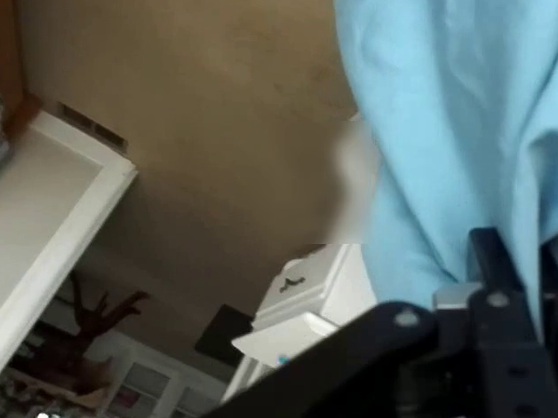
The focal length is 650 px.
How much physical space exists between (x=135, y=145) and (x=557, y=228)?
2.295m

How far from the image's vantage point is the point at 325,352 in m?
0.110

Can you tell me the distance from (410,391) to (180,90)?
1.854m

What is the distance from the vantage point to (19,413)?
446.8 centimetres

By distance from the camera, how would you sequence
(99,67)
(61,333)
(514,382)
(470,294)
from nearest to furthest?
(514,382) < (470,294) < (99,67) < (61,333)

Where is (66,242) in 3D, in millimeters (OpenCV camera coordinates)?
(-711, 113, 2396)

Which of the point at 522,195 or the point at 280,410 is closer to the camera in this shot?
the point at 280,410

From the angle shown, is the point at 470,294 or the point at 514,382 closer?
the point at 514,382

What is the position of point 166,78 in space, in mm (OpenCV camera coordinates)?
(-305, -365, 1889)

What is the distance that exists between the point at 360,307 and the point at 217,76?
860mm

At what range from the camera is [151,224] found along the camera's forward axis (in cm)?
296.4

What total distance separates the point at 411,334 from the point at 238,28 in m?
1.526

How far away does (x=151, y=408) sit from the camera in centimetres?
471.7

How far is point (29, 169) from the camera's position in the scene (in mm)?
2429

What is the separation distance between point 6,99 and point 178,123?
1.880 feet

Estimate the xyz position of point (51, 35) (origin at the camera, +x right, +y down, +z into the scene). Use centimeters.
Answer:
(-62.2, -48.9, 195.1)

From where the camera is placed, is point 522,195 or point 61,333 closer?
point 522,195

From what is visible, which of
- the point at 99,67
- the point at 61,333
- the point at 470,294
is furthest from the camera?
the point at 61,333

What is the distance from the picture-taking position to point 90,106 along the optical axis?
7.346 ft

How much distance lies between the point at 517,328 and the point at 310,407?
4.1 centimetres

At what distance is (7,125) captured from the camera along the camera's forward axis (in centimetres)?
235.3

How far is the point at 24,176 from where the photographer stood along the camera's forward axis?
241.8cm

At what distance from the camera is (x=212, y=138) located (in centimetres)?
207.5
